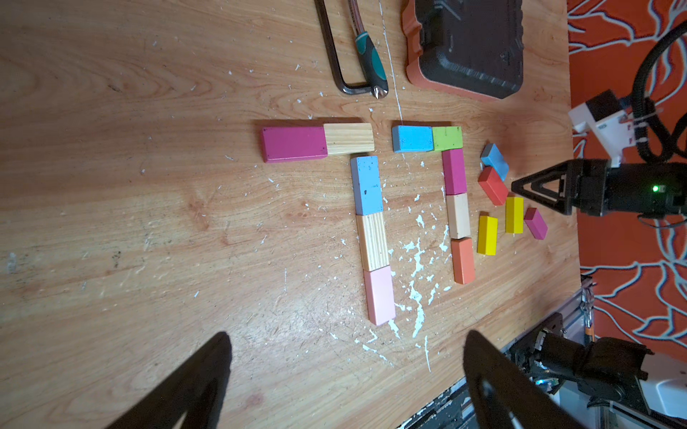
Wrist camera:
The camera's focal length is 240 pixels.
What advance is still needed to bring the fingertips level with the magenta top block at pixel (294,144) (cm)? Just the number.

16.4

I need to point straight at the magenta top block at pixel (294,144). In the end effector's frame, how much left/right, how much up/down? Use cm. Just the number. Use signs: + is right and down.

[-4.9, -3.6]

